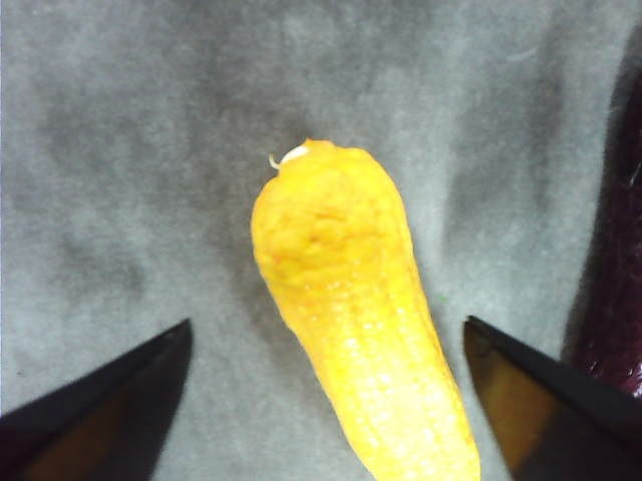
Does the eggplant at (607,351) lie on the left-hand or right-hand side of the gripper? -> right
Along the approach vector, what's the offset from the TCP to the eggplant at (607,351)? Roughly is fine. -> approx. 24 mm
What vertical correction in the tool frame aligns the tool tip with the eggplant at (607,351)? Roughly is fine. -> 22 mm down
